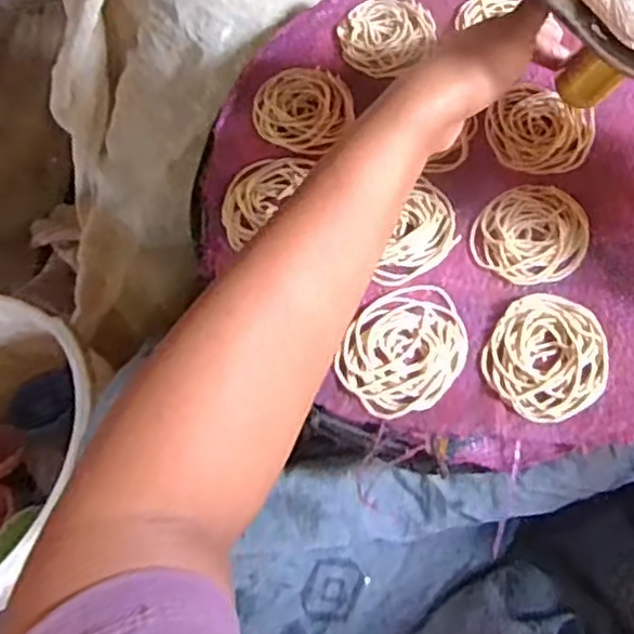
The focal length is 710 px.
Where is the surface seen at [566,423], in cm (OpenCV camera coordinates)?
(13.4, 5.6, 38.1)

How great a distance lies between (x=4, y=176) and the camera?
980 millimetres

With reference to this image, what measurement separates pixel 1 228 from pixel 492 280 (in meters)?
0.742

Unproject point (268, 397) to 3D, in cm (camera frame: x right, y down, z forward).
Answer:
(-1.6, 3.1, 33.1)

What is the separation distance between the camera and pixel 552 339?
396 millimetres

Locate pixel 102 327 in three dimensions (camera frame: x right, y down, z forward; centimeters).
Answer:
(-19.2, -0.1, 75.9)

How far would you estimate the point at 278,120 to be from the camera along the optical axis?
476 mm

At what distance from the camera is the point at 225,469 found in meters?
0.324

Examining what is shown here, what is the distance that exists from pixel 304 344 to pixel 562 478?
215 mm

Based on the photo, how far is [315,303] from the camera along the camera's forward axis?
338mm

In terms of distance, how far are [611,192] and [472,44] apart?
0.473 ft

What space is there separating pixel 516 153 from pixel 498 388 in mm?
152

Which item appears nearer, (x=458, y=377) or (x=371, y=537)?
(x=458, y=377)

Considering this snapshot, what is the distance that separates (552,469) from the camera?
45.4 centimetres

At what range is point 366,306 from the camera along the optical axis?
0.426 meters

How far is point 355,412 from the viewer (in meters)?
0.413

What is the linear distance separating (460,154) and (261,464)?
0.749 ft

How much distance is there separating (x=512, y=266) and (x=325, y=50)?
210 mm

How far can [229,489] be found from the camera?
0.328 meters
